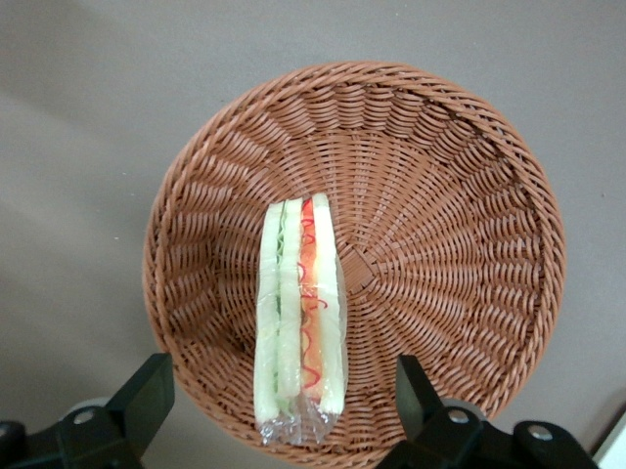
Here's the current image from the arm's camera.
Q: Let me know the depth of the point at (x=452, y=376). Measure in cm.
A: 30.5 cm
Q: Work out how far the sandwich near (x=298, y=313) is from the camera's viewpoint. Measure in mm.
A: 223 mm
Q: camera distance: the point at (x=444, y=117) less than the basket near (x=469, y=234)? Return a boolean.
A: True
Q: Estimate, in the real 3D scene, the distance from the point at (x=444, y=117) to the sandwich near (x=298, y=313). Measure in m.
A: 0.162 m
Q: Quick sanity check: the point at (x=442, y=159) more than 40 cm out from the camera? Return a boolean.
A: False
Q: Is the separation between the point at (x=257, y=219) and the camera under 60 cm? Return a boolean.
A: True
